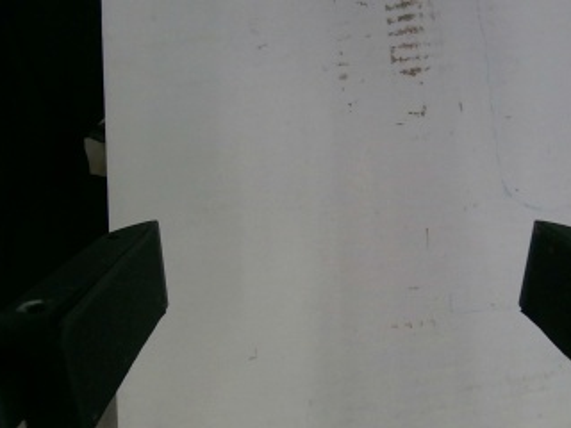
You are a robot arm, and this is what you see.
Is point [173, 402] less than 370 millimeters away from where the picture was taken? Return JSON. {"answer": true}
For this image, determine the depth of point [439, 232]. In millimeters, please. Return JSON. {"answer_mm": 290}
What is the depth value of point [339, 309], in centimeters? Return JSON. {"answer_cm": 28.8}
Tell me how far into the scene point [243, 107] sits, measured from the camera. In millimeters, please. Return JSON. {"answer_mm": 301}
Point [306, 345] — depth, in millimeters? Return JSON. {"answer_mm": 286}
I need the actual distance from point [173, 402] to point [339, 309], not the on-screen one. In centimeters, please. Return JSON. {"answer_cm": 13.8}
